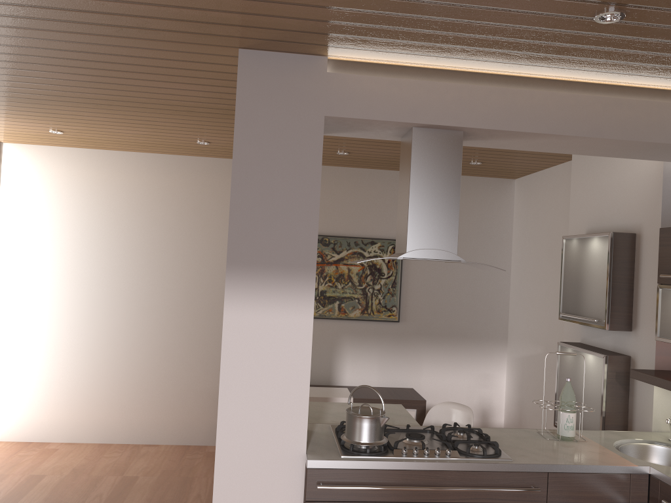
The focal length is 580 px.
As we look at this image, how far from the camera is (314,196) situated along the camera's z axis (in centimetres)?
262

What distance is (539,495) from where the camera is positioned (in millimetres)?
2631

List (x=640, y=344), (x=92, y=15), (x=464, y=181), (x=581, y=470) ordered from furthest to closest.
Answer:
(x=464, y=181)
(x=640, y=344)
(x=581, y=470)
(x=92, y=15)

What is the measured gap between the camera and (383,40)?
2.41m

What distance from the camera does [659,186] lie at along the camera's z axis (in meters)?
3.36

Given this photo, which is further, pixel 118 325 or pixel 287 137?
pixel 118 325

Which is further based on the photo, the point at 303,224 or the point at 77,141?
the point at 77,141

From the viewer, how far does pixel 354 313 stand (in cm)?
558

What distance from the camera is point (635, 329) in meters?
3.51

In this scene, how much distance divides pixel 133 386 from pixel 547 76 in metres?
4.41

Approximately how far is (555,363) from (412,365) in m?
1.39

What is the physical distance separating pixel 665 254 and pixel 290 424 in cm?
211

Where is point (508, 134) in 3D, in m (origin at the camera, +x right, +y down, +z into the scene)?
(0.84, -0.56, 2.80)

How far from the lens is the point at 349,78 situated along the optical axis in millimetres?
2649

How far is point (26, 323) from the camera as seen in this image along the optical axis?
528cm

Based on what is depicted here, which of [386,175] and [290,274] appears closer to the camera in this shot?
[290,274]

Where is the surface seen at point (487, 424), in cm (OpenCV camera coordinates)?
(150, 171, 572)

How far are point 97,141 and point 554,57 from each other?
12.7 ft

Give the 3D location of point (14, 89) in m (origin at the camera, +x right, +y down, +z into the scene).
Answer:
(-1.92, -0.97, 3.47)

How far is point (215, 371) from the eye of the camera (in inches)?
215

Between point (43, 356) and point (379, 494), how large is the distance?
3.95 m

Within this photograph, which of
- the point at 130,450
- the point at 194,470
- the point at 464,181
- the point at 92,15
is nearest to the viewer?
the point at 92,15

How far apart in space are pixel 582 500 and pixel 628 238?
1654 millimetres
